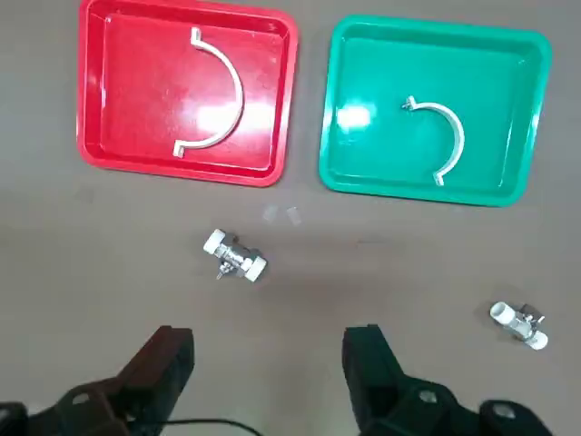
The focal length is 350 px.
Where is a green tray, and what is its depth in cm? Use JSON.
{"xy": [487, 73], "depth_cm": 55.0}
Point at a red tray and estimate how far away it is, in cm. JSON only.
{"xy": [152, 91], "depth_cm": 56.3}
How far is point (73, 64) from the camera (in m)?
0.558
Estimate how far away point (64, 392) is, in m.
0.653
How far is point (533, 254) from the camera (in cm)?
59.8
